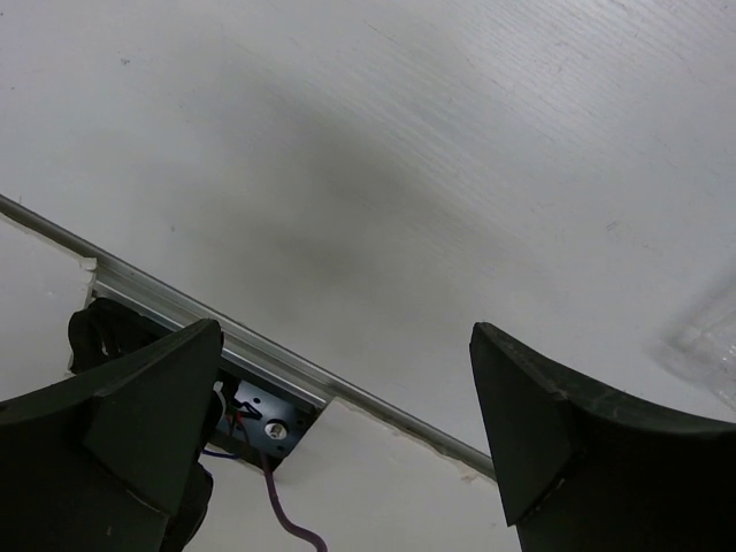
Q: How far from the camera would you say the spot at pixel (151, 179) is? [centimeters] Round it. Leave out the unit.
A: 29
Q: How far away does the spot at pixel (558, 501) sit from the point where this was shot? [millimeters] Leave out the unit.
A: 85
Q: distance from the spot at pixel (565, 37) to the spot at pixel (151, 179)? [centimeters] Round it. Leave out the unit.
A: 26
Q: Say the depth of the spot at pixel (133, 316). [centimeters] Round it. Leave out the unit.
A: 35
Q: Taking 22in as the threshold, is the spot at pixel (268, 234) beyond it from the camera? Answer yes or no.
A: No.
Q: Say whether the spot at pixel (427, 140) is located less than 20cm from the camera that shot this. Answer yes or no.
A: No.
